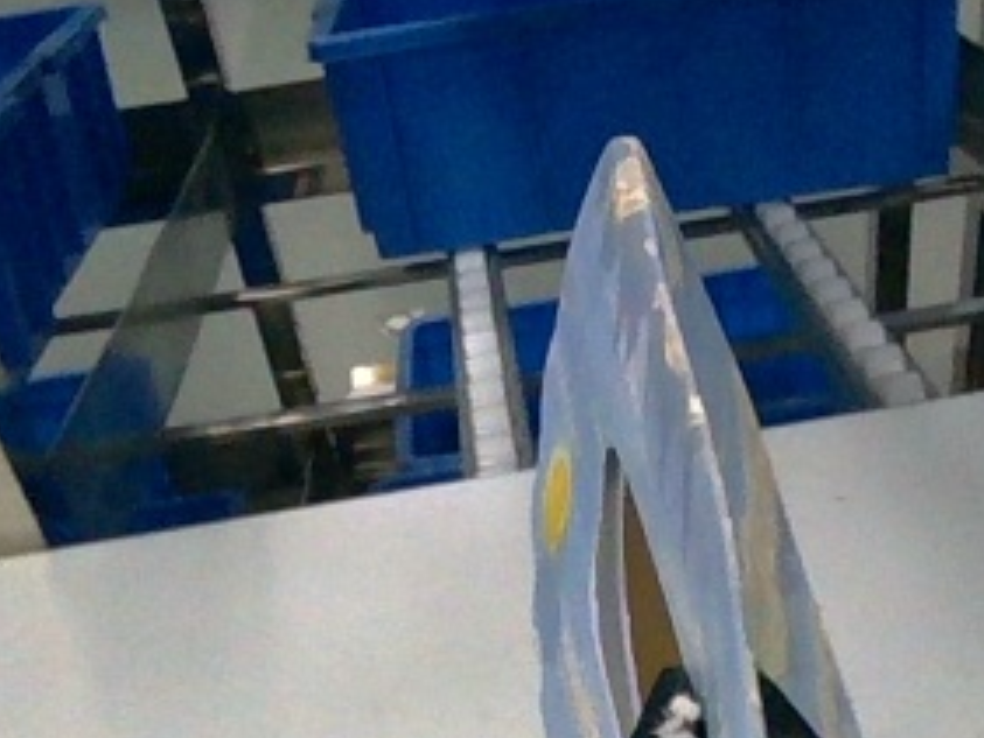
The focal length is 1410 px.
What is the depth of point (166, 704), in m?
0.552
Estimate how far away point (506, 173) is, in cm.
102.8
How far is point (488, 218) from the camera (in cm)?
104.5
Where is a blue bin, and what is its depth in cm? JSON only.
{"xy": [502, 117], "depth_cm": 100.5}
